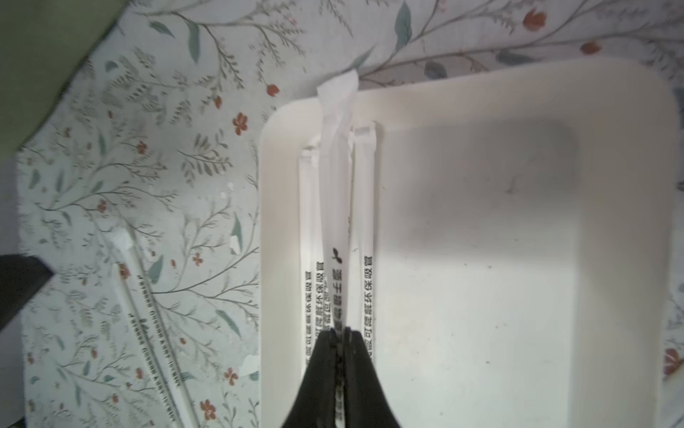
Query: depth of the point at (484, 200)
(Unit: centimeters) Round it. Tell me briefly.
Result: Around 15 centimeters.
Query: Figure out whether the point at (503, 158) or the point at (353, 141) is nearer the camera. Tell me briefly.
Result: The point at (503, 158) is closer to the camera.
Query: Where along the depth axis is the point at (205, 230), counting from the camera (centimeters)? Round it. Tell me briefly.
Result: Estimated at 23 centimeters.
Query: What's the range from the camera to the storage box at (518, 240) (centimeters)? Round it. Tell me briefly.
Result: The camera is 14 centimeters from the storage box at (518, 240).
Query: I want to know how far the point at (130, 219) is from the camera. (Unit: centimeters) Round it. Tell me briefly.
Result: Somewhere near 26 centimeters.
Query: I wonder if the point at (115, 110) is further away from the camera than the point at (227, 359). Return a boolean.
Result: True
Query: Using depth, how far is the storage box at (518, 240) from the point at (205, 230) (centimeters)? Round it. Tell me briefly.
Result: ~25 centimeters
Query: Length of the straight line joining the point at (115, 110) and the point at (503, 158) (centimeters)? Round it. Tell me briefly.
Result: Best guess: 37 centimeters.
